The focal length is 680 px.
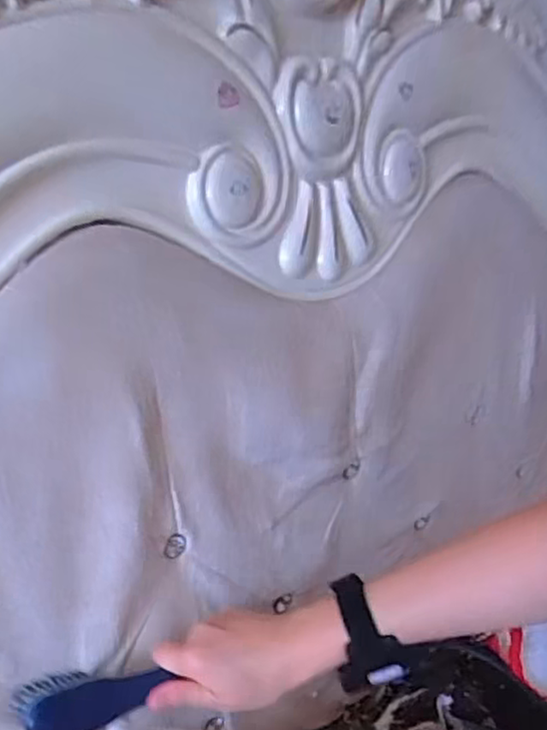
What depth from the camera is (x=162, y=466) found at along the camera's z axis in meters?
0.503

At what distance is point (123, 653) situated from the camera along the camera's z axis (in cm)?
48.2

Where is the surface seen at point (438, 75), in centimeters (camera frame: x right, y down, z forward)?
(14.3, -24.5, 74.5)

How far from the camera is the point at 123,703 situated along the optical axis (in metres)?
0.443

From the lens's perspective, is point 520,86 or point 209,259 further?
point 520,86

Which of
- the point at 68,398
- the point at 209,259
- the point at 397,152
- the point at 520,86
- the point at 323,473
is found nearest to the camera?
the point at 68,398

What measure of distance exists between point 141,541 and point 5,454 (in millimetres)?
122

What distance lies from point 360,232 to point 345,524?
26.7 centimetres

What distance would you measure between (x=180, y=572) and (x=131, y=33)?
374 mm

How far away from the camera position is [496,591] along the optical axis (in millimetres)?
418

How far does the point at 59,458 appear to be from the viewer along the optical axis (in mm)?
442

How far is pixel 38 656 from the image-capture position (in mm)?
439

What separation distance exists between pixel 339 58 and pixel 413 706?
0.647 metres

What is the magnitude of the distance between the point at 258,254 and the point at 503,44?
39.8cm

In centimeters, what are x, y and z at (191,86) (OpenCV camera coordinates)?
(-6.3, -18.2, 54.4)

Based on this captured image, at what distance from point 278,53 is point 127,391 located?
0.289 meters

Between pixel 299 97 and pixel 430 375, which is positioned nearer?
pixel 299 97

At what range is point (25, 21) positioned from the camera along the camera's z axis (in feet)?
1.507

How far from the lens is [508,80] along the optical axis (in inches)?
33.27

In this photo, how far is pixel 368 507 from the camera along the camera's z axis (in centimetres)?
69.2

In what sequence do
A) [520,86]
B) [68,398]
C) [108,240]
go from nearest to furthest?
[68,398]
[108,240]
[520,86]

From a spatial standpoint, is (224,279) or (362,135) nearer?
(224,279)

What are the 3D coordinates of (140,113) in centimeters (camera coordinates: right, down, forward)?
(-9.5, -15.9, 51.7)
